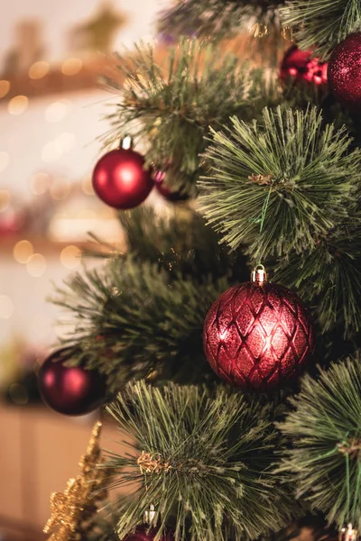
- From where this photo was taken, how far away is the dark red ornament at [257, 335] (millimetres)? No need to be exact. Answer in a sentence.
- Its depth is about 758 mm.
- Based on this photo, what's the distance between the dark red ornament at [257, 335] and the spot at [270, 319] (millimetres)? No need to be exact. Tell me briefly.
- roughly 15 mm
- depth from camera for the spot at [72, 391]
Use millimetres. No need to be exact. Tell me briefly.
- Estimated at 969 mm.
- How far does the spot at [135, 424] lie from the point of view of this shot (millimetres)? No need to be exact. Tell me briefly.
- Estimated at 786 mm.
- If I drew a straight line from the spot at [72, 391] to the spot at [123, 287], how long would it be (millimetres)? No need to be exact. Tell me briefly.
- Around 105 mm, point to point.
- i need the depth for the spot at [123, 287]
Use millimetres. No need to be exact. Answer in a sentence.
- I'd estimate 969 mm.
- Check whether the distance from the camera to the spot at [270, 319] exceeds 400 mm.
- Yes.
